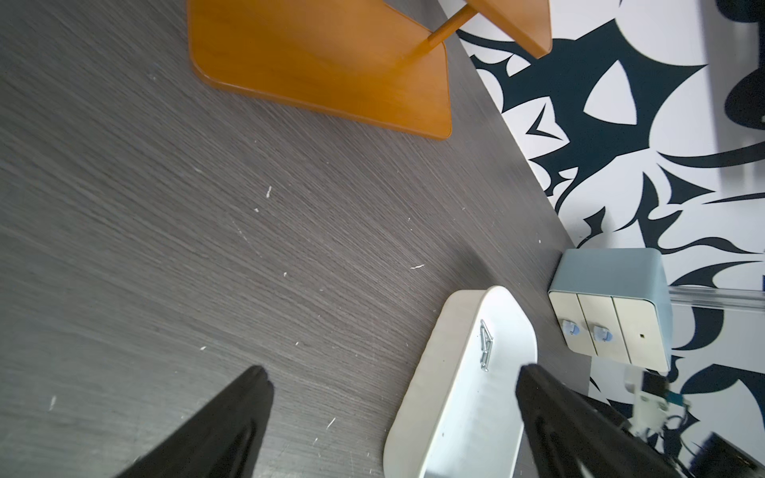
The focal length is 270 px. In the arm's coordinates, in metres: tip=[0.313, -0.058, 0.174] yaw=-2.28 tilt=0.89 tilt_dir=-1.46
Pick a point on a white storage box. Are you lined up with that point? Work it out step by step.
White storage box: pixel (458, 425)
Going straight down, the gripper lands at: (260, 321)
Error right in the picture ≈ 0.256 m
Error up in the picture ≈ -0.155 m
Picture right, in the arm's axes = (cos(yaw), sin(yaw)) = (cos(-2.28), sin(-2.28)) = (-0.651, -0.759)
Picture up, in the arm's axes = (-sin(yaw), cos(yaw)) = (0.759, -0.651)
Move = error right · picture right + error up · picture up = 0.256 · (-0.651, -0.759) + (-0.155) · (0.759, -0.651) = (-0.284, -0.093) m
New position = tip + move = (0.313, -0.058) + (-0.284, -0.093) = (0.029, -0.151) m
Distance to move = √((-0.284)² + (-0.093)²) = 0.299 m
Lined up (within 0.02 m)? 0.299 ≥ 0.02, so no
